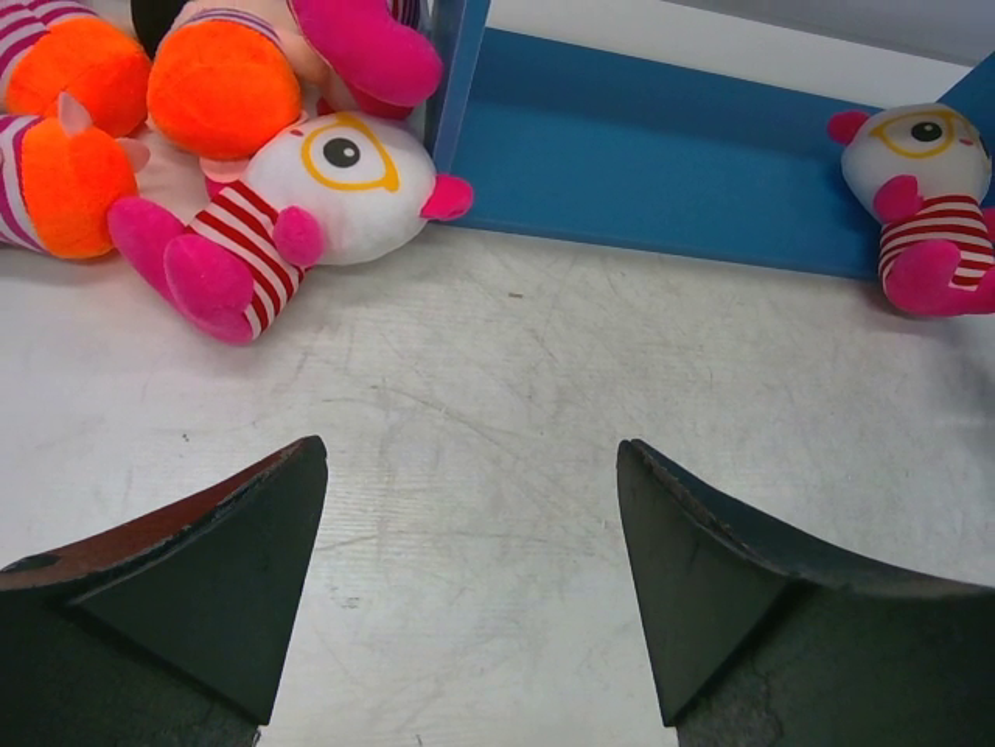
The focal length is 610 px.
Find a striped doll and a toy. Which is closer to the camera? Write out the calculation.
Striped doll: pixel (64, 170), depth ≈ 31.5 cm
Toy: pixel (918, 162), depth ≈ 47.7 cm
Depths: 31.5 < 47.7
Closer to the camera: striped doll
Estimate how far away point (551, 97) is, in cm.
50.0
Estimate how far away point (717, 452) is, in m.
0.431
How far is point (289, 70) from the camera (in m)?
0.359
